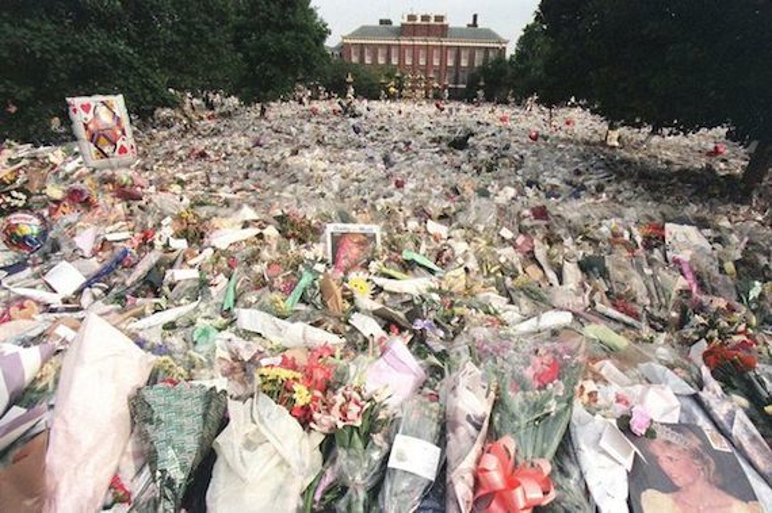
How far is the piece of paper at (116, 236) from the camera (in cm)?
417.2
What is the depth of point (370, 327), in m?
2.842
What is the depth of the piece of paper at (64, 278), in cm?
348.4
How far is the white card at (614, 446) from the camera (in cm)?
179.4
